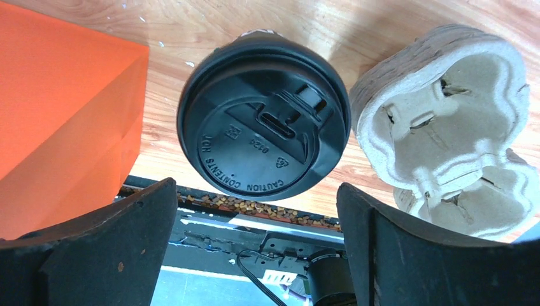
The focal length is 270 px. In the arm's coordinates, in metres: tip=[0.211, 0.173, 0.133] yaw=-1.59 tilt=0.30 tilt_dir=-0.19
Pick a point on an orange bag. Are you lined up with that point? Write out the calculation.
Orange bag: at (74, 69)
Where the gripper would land: (256, 184)
Offset right in the image: about -0.102 m
Offset up in the image: about 0.052 m
Image right, in the arm's axes = (cos(yaw), sin(yaw)) = (cos(-1.59), sin(-1.59)) = (-0.019, -1.000)
Image up, in the arm's axes = (-sin(yaw), cos(yaw)) = (1.000, -0.019)
Move = offset right * image right + offset up * image up = -0.102 * (-0.019, -1.000) + 0.052 * (1.000, -0.019) = (0.054, 0.101) m
Goal = tip + move = (0.211, 0.173) + (0.054, 0.101) = (0.265, 0.274) m
Distance to move = sqrt(0.054^2 + 0.101^2) = 0.115 m
Lined up (within 0.02 m)? 0.115 >= 0.02, so no
